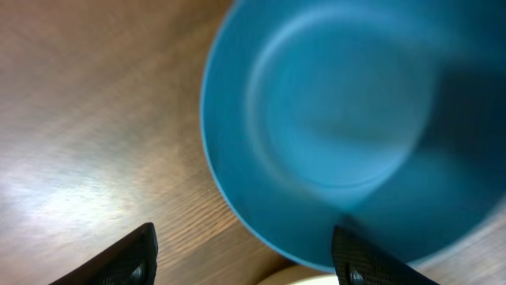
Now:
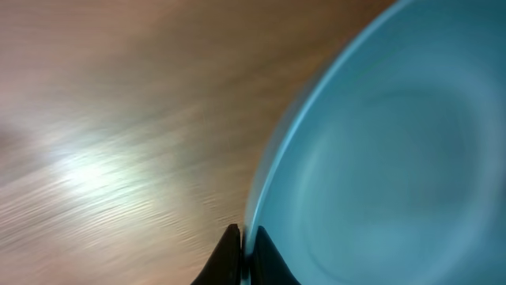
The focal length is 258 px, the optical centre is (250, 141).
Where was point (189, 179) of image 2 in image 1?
[123, 158]
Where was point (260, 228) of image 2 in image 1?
on the gripper
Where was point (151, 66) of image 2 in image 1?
[71, 63]
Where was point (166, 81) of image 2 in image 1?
[87, 75]
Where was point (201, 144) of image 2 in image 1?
[128, 125]
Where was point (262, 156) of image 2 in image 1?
[182, 127]
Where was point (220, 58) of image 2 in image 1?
[131, 48]
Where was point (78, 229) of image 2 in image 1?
[28, 225]
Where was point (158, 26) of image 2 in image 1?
[71, 27]
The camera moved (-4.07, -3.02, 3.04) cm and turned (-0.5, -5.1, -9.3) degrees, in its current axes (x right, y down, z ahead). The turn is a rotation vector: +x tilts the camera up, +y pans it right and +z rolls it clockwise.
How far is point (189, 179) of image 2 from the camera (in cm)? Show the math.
In image 1: (123, 158)
Lens distortion: small
Corrected for the turn = (123, 158) rotated by (0.5, 5.1, 9.3) degrees = (149, 137)
Disparity in y = 137 - 179 = -42 px
Pixels from centre = 137 - 141 = -4 px
Depth = (focal length · move down - pixels from centre · move ahead) / disparity = (258 · (-3.02) - (-4) · 3.04) / (-42) = (-779.16 - (-12.16)) / (-42) = -767 / (-42) = 18.3 cm
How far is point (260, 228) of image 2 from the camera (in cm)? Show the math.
In image 1: it moves with the camera, so can't triangulate
Estimated depth ≈ 8.6 cm
